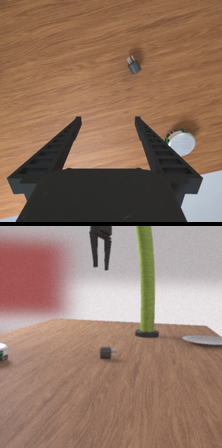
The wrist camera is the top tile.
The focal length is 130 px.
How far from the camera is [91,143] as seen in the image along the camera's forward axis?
42.6 cm

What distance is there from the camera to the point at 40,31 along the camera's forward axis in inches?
12.32

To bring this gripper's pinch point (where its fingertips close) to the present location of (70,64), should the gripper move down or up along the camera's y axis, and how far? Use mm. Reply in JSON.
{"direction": "up", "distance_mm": 130}

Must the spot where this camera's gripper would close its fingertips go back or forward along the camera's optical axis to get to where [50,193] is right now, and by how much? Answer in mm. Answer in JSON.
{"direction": "back", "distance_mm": 103}

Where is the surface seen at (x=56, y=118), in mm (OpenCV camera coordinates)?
(-161, 23, 391)

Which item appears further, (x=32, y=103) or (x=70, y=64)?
(x=32, y=103)

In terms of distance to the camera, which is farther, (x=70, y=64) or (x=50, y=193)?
(x=70, y=64)

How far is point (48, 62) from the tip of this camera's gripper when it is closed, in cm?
27.5

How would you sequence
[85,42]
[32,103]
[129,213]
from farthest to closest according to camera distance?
[32,103]
[85,42]
[129,213]

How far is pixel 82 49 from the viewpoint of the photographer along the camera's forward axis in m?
0.330

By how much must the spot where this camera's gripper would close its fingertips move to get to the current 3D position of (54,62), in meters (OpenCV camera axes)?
(-0.140, -0.135, 0.184)

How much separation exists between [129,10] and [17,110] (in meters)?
0.393

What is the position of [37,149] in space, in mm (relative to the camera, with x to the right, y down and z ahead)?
(-237, 124, 424)

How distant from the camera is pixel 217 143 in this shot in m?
0.446

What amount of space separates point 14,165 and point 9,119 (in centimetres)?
16.9

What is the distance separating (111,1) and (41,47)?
19.7 cm

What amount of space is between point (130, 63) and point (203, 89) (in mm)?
228

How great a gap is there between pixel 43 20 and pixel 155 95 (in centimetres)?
33.8

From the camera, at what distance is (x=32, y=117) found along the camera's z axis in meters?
0.386

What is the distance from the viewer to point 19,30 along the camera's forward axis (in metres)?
0.310

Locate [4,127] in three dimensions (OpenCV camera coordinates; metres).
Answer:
(-0.317, 0.050, 0.394)

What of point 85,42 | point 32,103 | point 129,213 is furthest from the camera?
point 32,103

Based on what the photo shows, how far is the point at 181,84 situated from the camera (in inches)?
14.59

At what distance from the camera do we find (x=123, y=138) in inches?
16.68

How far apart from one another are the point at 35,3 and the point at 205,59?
1.427ft

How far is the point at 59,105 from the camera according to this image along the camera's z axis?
377 millimetres
